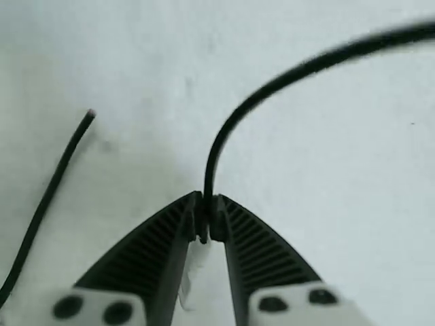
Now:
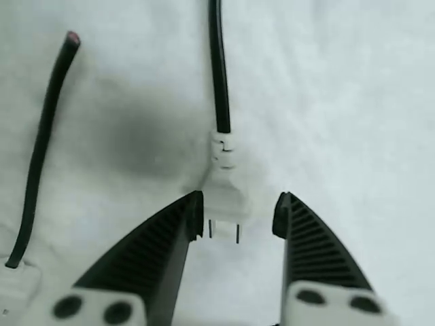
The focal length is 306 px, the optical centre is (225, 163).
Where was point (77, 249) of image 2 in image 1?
hidden
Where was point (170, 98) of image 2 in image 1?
[154, 161]
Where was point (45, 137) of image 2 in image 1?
[53, 190]
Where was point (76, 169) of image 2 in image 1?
[71, 220]
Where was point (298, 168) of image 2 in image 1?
hidden
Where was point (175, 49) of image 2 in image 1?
[160, 127]
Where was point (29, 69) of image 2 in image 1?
[56, 137]
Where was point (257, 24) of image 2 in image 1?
[216, 112]
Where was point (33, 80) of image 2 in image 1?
[57, 145]
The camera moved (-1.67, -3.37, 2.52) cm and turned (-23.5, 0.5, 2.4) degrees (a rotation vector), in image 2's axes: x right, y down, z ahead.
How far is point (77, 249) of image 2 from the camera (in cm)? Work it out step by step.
Match in image 1: hidden, so can't triangulate
Depth by eye ≈ 15.6 cm
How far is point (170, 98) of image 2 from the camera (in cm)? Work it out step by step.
Match in image 1: (154, 161)
Lens distortion: small
With the camera's turn undone = (154, 161) rotated by (23.5, -0.5, -2.4) degrees = (142, 31)
Disparity in y = 31 - 98 = -67 px
Pixels from centre = 31 - 163 = -132 px
Depth = (focal length · move down - pixels from centre · move ahead) / disparity = (306 · (-3.37) - (-132) · 2.52) / (-67) = (-1031.22 - (-332.64)) / (-67) = -698.58 / (-67) = 10.4 cm
